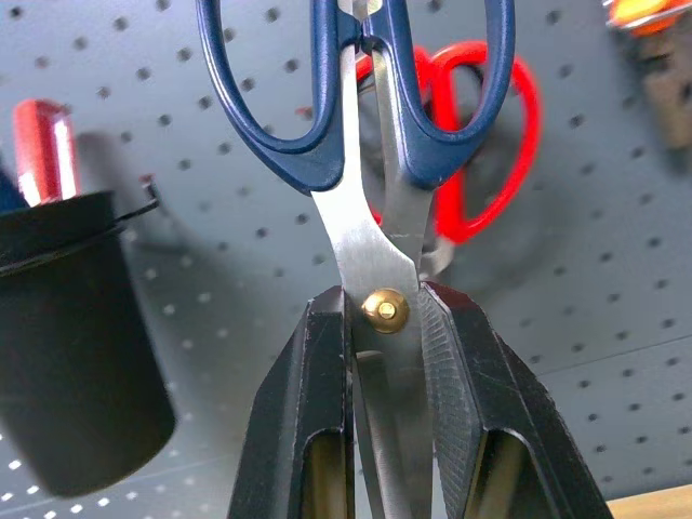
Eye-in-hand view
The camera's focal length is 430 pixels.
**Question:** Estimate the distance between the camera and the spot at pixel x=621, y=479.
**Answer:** around 0.288 m

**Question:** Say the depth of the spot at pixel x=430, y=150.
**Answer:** around 0.093 m

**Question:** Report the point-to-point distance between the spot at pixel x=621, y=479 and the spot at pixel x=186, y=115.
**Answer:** around 0.367 m

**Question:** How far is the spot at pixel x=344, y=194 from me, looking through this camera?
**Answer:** around 0.095 m

